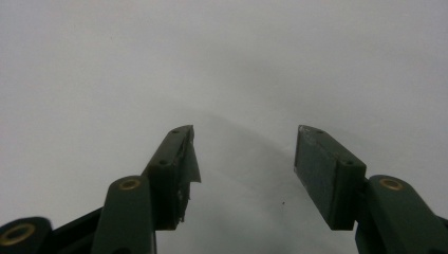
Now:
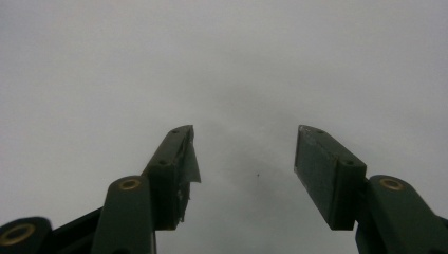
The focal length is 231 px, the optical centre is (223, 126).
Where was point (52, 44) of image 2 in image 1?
[65, 60]
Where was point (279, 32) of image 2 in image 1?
[307, 35]
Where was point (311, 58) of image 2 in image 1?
[345, 66]
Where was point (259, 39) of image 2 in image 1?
[284, 45]
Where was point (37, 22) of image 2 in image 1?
[50, 36]
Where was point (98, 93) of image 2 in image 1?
[112, 112]
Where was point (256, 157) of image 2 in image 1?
[280, 183]
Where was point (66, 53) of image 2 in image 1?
[79, 68]
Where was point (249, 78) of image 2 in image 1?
[273, 92]
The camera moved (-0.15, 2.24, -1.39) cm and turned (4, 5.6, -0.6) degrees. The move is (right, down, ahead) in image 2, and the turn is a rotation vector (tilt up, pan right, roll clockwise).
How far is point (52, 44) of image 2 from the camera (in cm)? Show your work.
In image 1: (65, 60)
Lens distortion: small
Corrected for the turn = (65, 60) rotated by (-4, -5.6, 0.6) degrees = (33, 71)
Disparity in y = 71 - 44 = 27 px
Pixels from centre = 71 - 126 = -55 px
Depth = (focal length · move down - pixels from centre · move ahead) / disparity = (231 · 2.24 - (-55) · (-1.39)) / 27 = (517.44 - 76.45) / 27 = 440.99 / 27 = 16.3 cm
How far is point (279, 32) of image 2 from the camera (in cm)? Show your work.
In image 1: (307, 35)
Lens distortion: small
Corrected for the turn = (307, 35) rotated by (-4, -5.6, 0.6) degrees = (281, 56)
Disparity in y = 56 - 32 = 24 px
Pixels from centre = 56 - 126 = -70 px
Depth = (focal length · move down - pixels from centre · move ahead) / disparity = (231 · 2.24 - (-70) · (-1.39)) / 24 = (517.44 - 97.3) / 24 = 420.14 / 24 = 17.5 cm
